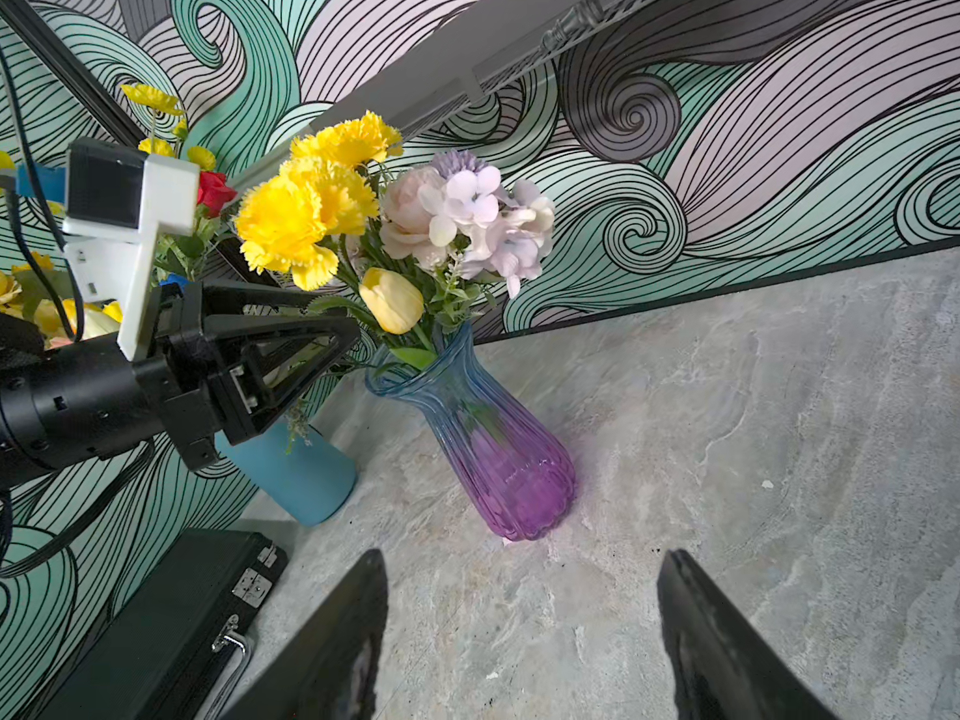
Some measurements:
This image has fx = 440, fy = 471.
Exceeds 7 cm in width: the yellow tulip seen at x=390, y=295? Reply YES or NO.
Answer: NO.
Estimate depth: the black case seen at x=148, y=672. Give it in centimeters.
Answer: 47.1 cm.
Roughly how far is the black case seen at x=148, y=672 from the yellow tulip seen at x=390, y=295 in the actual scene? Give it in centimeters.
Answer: 52.8 cm.
